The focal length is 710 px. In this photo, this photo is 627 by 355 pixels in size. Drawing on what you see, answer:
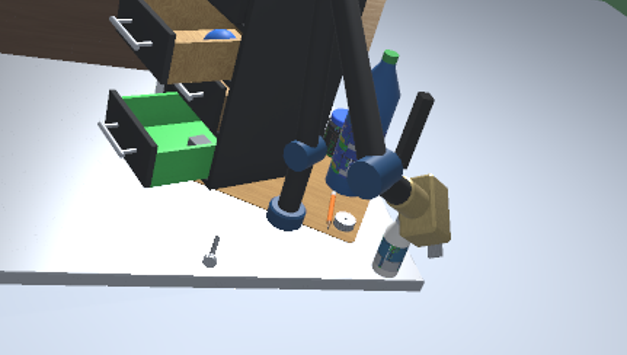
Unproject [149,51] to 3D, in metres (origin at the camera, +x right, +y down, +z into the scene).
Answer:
(-0.277, -0.212, 1.188)

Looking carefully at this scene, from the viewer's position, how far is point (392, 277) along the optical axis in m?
1.30

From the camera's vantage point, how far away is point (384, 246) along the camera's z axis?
4.173 ft

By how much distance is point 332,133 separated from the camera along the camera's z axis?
5.069 ft

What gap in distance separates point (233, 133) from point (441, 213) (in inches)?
17.25

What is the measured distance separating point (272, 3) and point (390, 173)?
40.6cm

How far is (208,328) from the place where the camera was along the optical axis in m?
2.19

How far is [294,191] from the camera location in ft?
4.23

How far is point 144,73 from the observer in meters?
1.67

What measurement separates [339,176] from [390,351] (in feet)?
3.41

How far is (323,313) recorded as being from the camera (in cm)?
237.0

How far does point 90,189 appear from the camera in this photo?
50.21 inches

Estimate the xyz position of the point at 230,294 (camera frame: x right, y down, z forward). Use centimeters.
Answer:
(-26.7, 37.5, 232.4)

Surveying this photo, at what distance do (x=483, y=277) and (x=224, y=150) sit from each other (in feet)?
5.61

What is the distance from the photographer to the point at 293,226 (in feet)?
4.32

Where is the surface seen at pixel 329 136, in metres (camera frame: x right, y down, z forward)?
(0.035, -0.091, 1.553)
